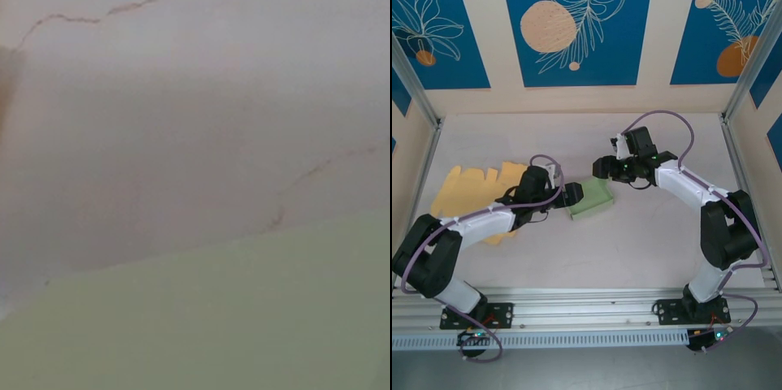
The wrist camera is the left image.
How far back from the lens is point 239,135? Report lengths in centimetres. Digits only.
24.9

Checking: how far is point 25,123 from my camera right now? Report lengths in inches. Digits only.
12.5

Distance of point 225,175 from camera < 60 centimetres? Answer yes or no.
Yes

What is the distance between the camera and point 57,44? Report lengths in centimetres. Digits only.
31.0

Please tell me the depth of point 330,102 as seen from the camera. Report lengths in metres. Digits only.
0.230

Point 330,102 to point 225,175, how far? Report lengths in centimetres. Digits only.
4.6

